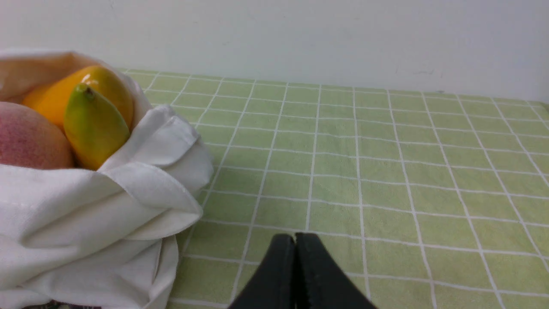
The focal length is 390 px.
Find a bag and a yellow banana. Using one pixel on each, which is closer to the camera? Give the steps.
Bag: pixel (90, 222), depth ≈ 20.6 cm
Yellow banana: pixel (94, 123), depth ≈ 23.4 cm
Comparison: 20.6 < 23.4
Answer: bag
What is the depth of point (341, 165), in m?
0.440
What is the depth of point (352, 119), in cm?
52.3
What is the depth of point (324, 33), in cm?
54.9
